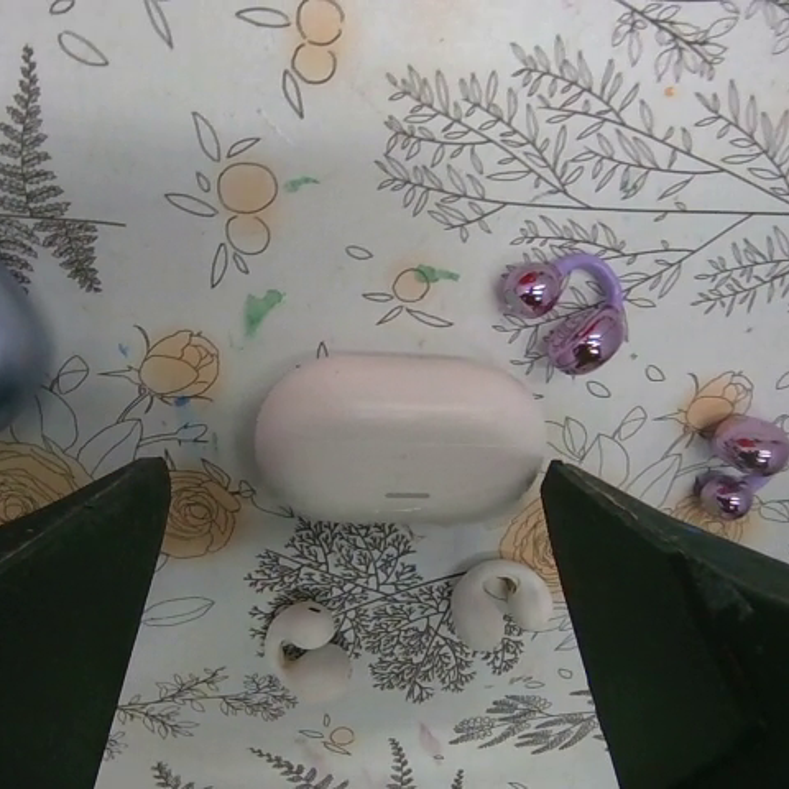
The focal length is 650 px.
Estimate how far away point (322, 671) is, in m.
0.175
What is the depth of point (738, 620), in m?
0.074
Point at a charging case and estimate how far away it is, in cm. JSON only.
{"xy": [369, 436], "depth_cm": 14.2}
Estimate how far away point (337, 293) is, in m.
0.151
